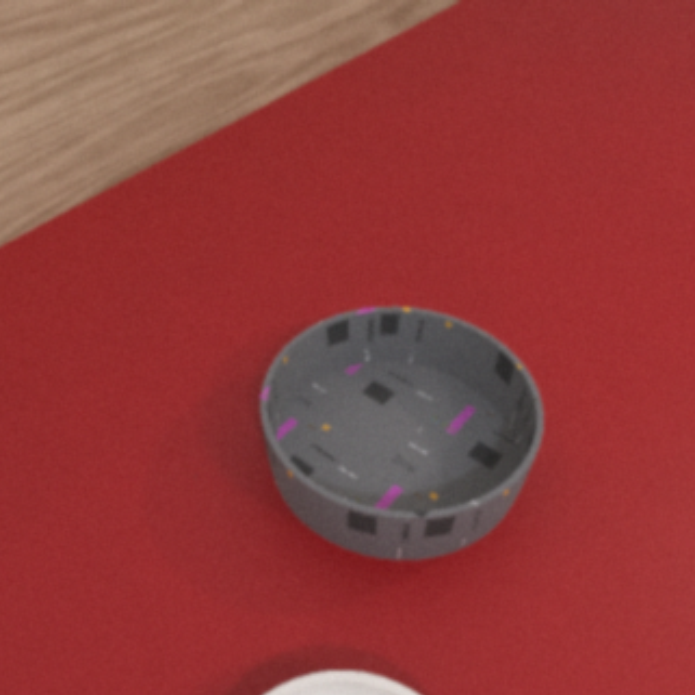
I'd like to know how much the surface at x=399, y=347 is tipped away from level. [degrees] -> About 85 deg
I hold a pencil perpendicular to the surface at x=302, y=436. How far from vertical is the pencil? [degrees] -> About 0 deg
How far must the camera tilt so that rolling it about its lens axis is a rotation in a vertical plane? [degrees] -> About 44 deg
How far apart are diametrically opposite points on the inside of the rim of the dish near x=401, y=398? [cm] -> About 12.4 cm
